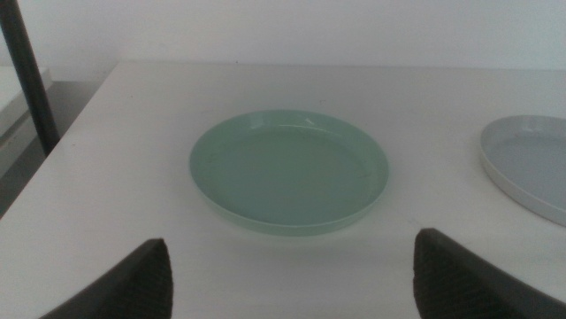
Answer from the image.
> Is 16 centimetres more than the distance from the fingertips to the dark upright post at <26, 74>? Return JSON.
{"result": false}
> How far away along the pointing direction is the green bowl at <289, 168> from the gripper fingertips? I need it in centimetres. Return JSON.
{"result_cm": 25.2}
